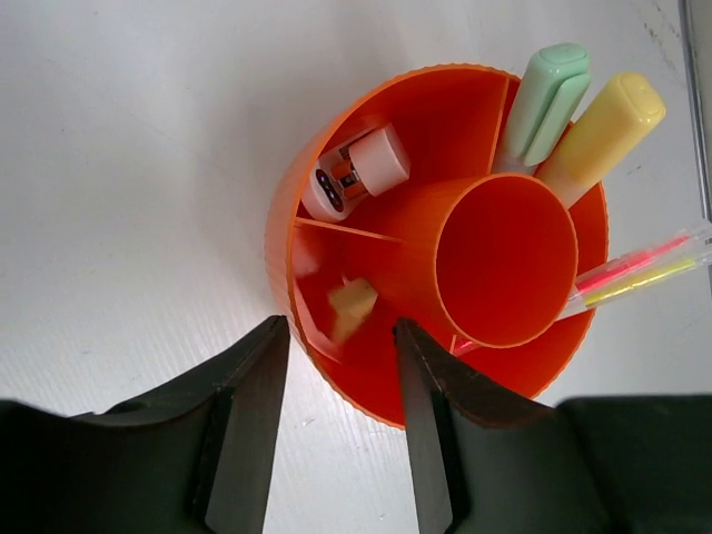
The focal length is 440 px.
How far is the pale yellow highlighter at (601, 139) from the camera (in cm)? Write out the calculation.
Real size ≈ 2.2 cm
Opposite edges: (580, 118), (621, 159)
Apparent size = √((621 - 580)² + (159 - 118)²) = 58 px
Depth = focal length × real size / apparent size = 440 × 2.2 / 58 = 16.7 cm
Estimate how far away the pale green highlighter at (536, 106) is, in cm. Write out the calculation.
Real size ≈ 2.1 cm
Opposite edges: (516, 97), (567, 122)
Apparent size = √((567 - 516)² + (122 - 97)²) = 57 px
Depth = focal length × real size / apparent size = 440 × 2.1 / 57 = 16.2 cm
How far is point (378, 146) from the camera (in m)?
0.159
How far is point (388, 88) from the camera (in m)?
0.155
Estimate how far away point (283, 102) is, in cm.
23.3
